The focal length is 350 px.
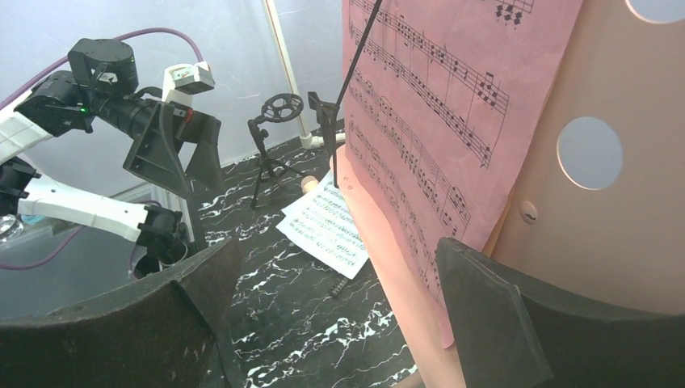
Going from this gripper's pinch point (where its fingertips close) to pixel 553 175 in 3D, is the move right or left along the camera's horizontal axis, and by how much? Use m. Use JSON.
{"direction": "right", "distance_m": 0.071}

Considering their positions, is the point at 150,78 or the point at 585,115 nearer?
the point at 585,115

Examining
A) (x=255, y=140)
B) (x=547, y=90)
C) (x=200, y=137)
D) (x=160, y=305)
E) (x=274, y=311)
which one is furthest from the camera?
(x=255, y=140)

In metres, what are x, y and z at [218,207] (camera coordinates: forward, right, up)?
(0.906, -0.323, -0.025)

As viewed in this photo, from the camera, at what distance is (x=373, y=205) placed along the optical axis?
0.280 meters

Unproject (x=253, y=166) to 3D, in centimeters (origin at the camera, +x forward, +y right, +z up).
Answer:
(98.7, -25.3, 8.6)

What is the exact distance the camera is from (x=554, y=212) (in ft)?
0.383

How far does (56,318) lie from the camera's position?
63mm

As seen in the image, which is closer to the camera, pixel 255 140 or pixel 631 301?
pixel 631 301

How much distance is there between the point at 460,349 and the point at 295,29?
3.045ft

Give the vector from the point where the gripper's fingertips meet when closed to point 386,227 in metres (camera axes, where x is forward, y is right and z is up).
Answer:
(0.110, 0.034, -0.003)

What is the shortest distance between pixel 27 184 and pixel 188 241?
32.3 cm

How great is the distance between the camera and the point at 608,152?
0.319 feet

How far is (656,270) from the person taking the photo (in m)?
0.090

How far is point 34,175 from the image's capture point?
0.618 meters

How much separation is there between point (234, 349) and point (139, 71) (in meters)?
0.662

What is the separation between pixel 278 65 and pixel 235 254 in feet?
2.933

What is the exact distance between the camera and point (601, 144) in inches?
3.88

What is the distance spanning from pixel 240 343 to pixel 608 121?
2.292 feet

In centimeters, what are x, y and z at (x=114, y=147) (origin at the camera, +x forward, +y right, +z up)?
(90.5, -59.7, 13.1)

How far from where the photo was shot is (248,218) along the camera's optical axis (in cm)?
86.8

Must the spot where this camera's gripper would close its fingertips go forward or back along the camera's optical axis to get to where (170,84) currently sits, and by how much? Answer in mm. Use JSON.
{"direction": "forward", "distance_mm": 314}

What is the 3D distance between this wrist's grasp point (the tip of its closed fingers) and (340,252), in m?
0.593

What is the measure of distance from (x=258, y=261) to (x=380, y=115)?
61.6 centimetres

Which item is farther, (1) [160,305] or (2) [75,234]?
(2) [75,234]

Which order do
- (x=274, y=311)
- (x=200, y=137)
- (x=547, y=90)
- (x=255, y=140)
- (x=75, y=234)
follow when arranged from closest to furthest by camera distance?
(x=547, y=90)
(x=200, y=137)
(x=274, y=311)
(x=255, y=140)
(x=75, y=234)

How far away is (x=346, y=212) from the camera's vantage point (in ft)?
2.605
